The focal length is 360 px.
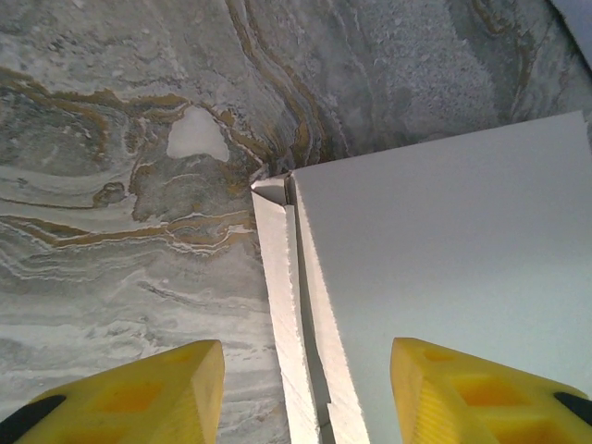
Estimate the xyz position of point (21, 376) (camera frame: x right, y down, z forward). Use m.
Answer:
(-0.086, 0.048, 0.111)

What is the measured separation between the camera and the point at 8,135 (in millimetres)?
97

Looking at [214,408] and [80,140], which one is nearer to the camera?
[214,408]

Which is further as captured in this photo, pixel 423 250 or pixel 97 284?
pixel 423 250

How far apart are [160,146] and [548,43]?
239 millimetres

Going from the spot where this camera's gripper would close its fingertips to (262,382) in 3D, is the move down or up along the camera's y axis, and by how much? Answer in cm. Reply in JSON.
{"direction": "down", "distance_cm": 3.6}

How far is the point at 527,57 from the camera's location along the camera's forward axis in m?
0.21

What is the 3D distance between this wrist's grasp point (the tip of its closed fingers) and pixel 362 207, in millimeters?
56

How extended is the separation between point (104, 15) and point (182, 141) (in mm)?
41

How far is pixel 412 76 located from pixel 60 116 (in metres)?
0.14

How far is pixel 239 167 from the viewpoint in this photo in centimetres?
13.4

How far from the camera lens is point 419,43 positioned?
166mm

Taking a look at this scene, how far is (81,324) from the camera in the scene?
4.61 inches

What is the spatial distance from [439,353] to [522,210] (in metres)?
0.12

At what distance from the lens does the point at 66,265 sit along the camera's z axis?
0.11 meters

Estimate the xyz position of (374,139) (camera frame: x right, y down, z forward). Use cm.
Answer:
(3.3, -3.8, 16.4)

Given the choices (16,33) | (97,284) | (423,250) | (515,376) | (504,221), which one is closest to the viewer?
(515,376)

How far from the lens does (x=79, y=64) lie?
10.2 centimetres

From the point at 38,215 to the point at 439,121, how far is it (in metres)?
0.17

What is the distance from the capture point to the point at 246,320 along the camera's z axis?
5.91 inches

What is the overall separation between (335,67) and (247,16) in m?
0.04

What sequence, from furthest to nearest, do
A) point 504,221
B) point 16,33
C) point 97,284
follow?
point 504,221, point 97,284, point 16,33

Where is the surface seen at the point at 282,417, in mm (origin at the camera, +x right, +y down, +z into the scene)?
(-9, 93, 173)

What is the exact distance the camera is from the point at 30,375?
0.11m

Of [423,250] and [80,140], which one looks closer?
[80,140]

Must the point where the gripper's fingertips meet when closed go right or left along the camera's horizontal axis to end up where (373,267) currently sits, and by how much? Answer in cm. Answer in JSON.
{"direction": "right", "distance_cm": 2.4}

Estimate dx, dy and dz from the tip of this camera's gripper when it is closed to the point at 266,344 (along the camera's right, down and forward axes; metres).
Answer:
(-0.016, 0.018, 0.065)
